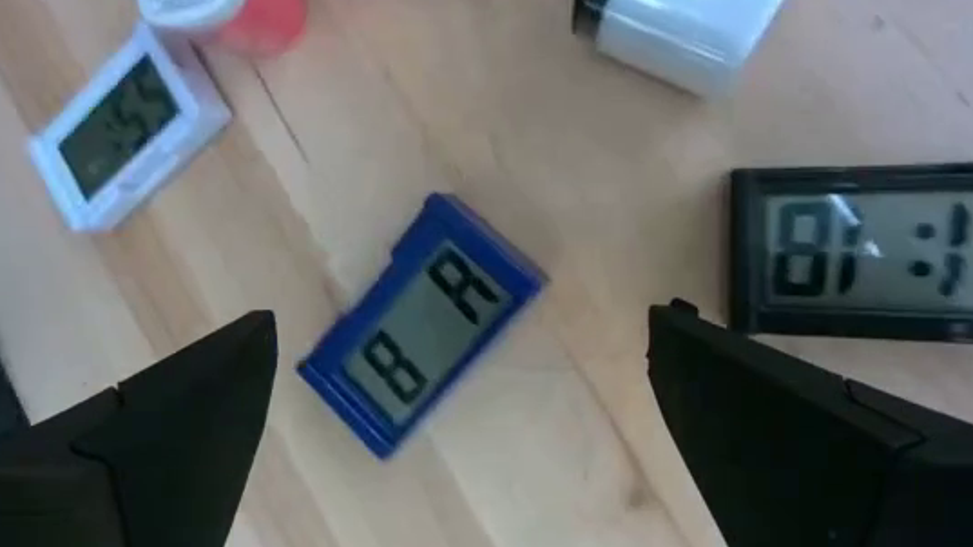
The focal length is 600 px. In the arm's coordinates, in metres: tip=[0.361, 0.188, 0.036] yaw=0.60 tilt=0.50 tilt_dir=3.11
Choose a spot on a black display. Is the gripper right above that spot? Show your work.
Black display: at (867, 243)
Spot straight below the gripper: (527, 311)
Gap right in the picture ≈ 0.068 m
Gap up in the picture ≈ 0.018 m
Picture right, in the arm's axes = (cos(yaw), sin(yaw)) = (cos(0.60), sin(0.60)) = (0.825, 0.565)
Picture up, in the arm's axes = (-sin(yaw), cos(yaw)) = (-0.565, 0.825)
Move = gap right × picture right + gap up × picture up = 0.068 × (0.825, 0.565) + 0.018 × (-0.565, 0.825) = (0.046, 0.053) m
Target = tip + move = (0.361, 0.188) + (0.046, 0.053) = (0.407, 0.241) m
Distance to move = √(0.046² + 0.053²) = 0.070 m
Lined up (within 0.02 m)? 0.070 ≥ 0.02, so no
